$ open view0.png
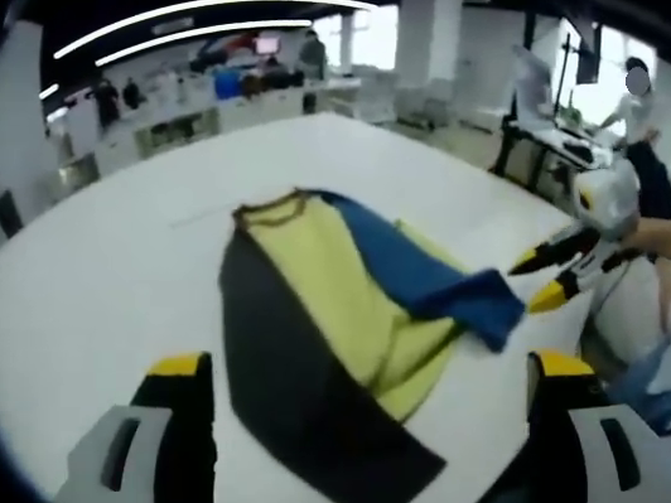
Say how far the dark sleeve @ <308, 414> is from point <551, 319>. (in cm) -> 32.1 centimeters
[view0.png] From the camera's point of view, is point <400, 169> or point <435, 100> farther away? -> Point <435, 100>
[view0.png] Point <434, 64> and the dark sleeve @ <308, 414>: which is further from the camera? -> Point <434, 64>
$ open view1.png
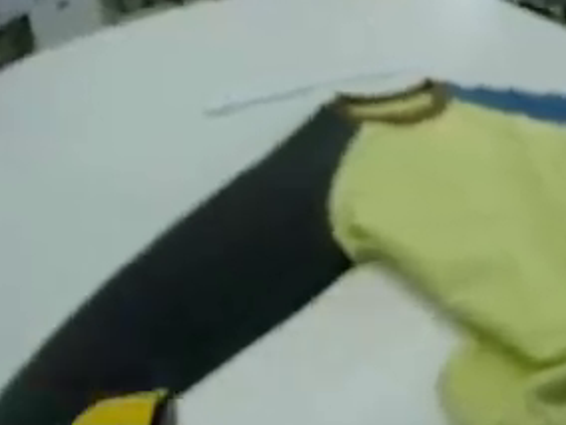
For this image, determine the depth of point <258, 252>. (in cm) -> 30.5 centimeters
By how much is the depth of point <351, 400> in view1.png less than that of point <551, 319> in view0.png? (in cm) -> 4.8 centimeters
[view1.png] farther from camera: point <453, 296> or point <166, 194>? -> Point <166, 194>
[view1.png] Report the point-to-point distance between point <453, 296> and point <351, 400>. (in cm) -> 9.1 centimeters
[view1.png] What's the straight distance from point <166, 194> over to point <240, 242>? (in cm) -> 10.3 centimeters
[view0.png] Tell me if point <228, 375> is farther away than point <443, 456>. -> Yep
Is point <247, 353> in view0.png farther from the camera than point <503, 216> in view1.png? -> Nope
